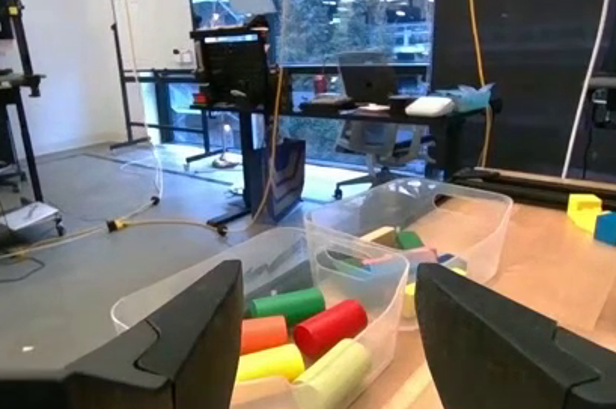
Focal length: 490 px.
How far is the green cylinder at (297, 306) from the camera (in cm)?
41.8
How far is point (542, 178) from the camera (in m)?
0.805
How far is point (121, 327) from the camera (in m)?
0.312
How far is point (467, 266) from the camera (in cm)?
47.9
